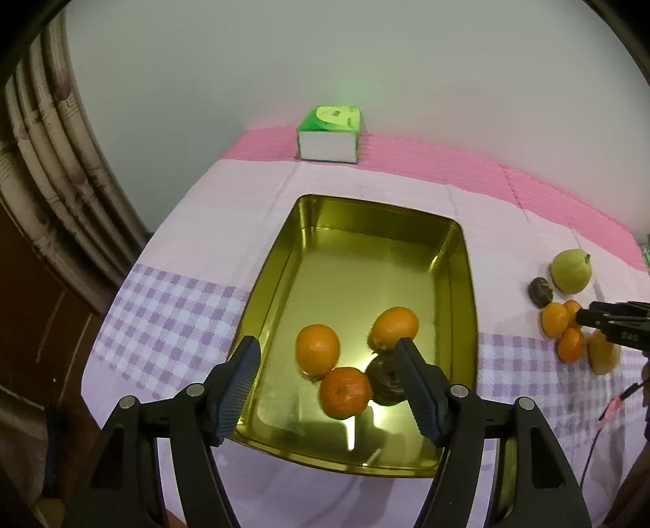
Question: Estimate the distance that separates the dark fruit at [380, 384] and the tin at [463, 260]. Use mm. Roughly is fine. Tell me briefly.
Answer: 135mm or so.

Question: Check whether the distance from the camera to the tin at [463, 260] is below 400mm. Return a boolean.
Answer: true

Question: I need to know which of point [521, 339] and the dark fruit at [380, 384] is farther from the camera. Answer in a sentence.
Answer: Point [521, 339] is further away.

